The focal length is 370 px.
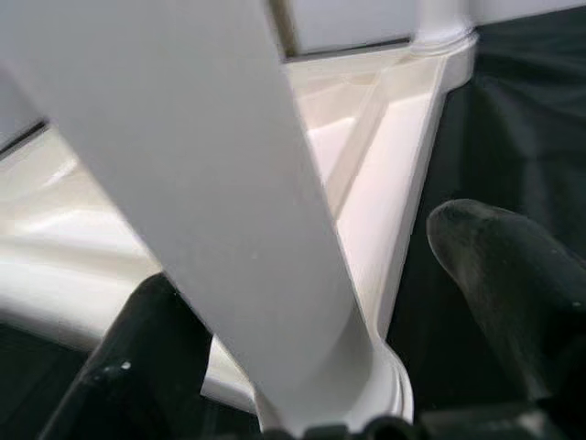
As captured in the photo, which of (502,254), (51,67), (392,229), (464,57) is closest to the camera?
(51,67)

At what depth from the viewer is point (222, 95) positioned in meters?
0.06

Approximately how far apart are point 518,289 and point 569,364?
0.044 feet

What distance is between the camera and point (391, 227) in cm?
21.2

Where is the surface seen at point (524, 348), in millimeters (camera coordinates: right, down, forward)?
(41, 24, 65)

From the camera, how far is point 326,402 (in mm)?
84

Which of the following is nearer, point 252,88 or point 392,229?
point 252,88

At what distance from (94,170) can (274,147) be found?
3.0 centimetres

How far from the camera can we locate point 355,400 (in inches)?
3.45

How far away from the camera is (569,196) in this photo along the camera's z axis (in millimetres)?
251

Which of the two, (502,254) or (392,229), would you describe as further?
(392,229)

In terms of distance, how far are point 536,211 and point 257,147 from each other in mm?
240

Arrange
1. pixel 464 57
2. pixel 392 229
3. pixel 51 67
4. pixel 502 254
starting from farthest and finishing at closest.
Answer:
pixel 464 57, pixel 392 229, pixel 502 254, pixel 51 67

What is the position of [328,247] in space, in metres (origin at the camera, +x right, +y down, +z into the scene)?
(0.007, 0.007, 0.078)

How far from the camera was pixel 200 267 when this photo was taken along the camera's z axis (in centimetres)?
6.2

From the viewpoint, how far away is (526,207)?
0.793 ft

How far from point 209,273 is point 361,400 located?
0.178 feet

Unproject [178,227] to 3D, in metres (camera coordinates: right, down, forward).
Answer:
(-0.019, 0.002, 0.060)

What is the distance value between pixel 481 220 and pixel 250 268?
0.05 m

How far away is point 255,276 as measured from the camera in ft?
0.21

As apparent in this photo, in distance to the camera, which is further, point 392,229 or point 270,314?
point 392,229

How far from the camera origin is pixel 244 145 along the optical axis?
0.202 feet
